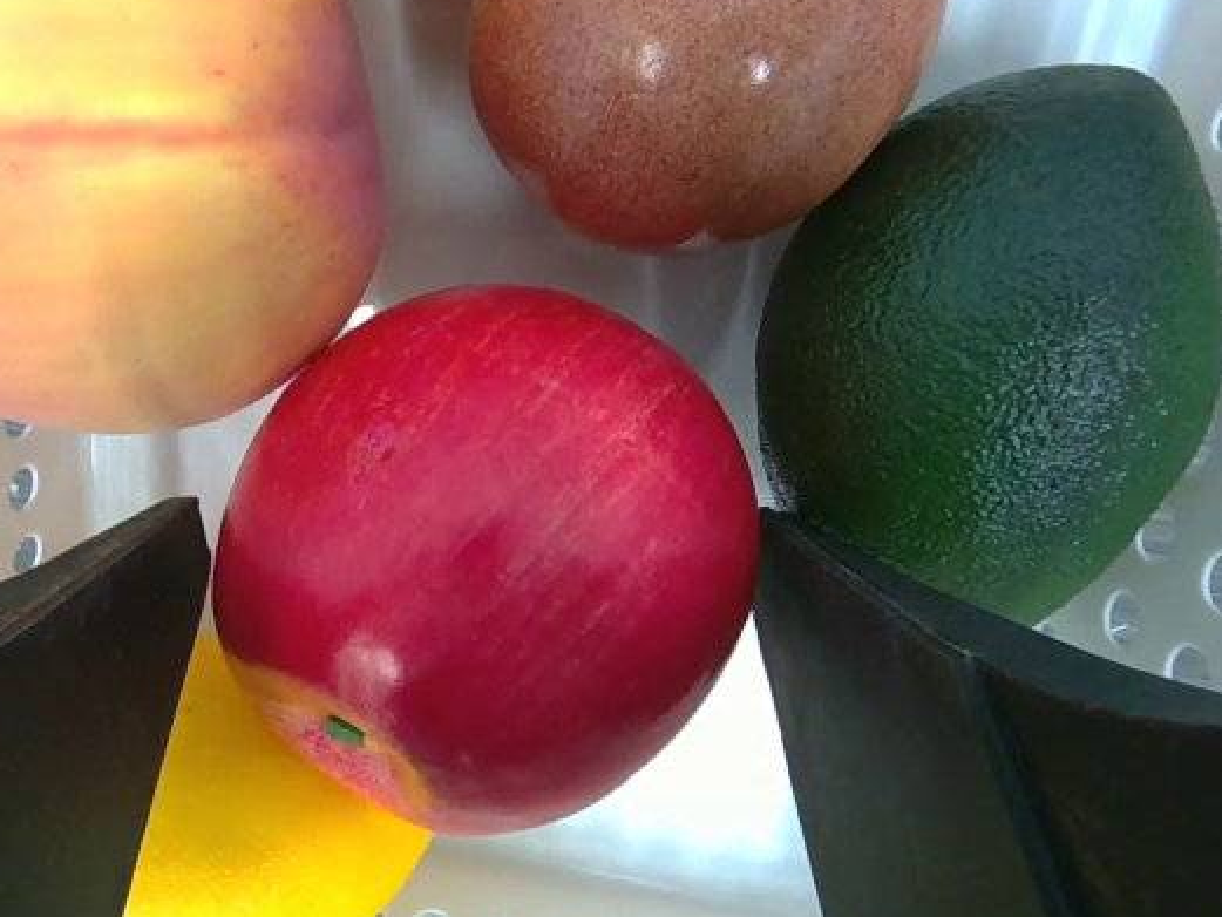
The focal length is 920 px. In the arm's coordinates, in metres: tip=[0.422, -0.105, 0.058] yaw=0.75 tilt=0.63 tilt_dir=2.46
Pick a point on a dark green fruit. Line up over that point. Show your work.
Dark green fruit: pixel (995, 322)
Spot straight below the gripper: (474, 523)
Offset right in the image ~ 0.066 m
Offset up in the image ~ 0.038 m
Image right, in the arm's axes = (cos(yaw), sin(yaw)) = (cos(0.75), sin(0.75)) = (0.732, 0.682)
Image up, in the arm's axes = (-sin(yaw), cos(yaw)) = (-0.682, 0.732)
Move = offset right * image right + offset up * image up = 0.066 * (0.732, 0.682) + 0.038 * (-0.682, 0.732) = (0.022, 0.073) m
Target = tip + move = (0.422, -0.105) + (0.022, 0.073) = (0.444, -0.032) m
Distance to move = sqrt(0.022**2 + 0.073**2) = 0.076 m
Lined up to begin with (within 0.02 m)? 0.076 >= 0.02, so no
